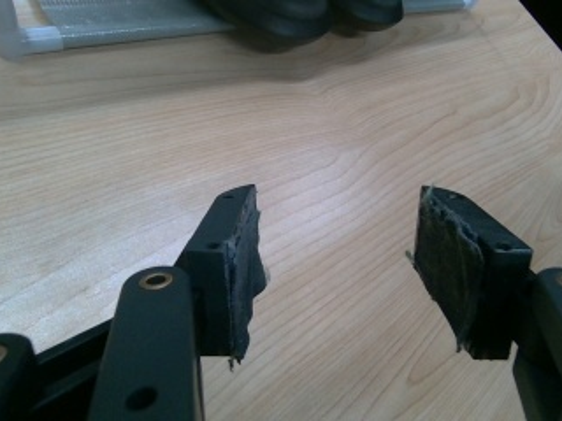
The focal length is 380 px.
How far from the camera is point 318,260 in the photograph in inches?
8.16

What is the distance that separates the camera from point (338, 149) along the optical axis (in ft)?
0.822

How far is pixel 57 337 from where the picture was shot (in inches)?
5.77

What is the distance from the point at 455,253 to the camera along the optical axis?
86 millimetres

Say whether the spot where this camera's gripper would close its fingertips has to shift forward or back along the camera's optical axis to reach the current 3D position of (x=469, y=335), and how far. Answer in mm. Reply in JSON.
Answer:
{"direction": "back", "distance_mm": 30}

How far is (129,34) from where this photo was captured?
0.705 ft

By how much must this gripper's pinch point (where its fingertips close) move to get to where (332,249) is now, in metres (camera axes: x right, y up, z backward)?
(0.014, -0.020, -0.103)

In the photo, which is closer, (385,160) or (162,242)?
(162,242)

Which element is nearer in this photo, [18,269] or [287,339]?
[18,269]

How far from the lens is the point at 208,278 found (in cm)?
7.6

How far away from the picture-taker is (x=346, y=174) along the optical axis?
24.5cm

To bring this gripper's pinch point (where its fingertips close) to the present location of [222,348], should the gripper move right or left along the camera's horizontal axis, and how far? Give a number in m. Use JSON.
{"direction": "left", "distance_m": 0.028}

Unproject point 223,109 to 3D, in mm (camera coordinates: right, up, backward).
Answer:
(-33, 60, -227)

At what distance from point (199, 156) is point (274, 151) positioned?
4.6cm

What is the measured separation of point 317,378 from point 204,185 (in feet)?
0.362

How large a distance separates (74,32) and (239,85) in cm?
9.1

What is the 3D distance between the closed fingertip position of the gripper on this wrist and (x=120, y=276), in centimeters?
10.3

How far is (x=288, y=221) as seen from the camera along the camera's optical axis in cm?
21.1

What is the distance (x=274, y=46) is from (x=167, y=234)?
0.163 metres

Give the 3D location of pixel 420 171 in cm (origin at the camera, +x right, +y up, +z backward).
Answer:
(10.3, 2.9, -27.6)

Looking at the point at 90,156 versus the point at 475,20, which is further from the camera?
the point at 475,20

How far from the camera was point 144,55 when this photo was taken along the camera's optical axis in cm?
22.1

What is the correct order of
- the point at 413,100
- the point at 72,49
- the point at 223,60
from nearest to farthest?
the point at 72,49 < the point at 223,60 < the point at 413,100

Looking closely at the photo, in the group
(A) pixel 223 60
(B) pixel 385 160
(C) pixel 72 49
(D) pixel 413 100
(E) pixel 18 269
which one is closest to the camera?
(E) pixel 18 269

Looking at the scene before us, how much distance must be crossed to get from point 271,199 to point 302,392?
0.099m

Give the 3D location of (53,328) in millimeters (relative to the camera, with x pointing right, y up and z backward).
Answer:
(-85, -45, -147)

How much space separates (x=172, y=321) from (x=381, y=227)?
0.632 feet
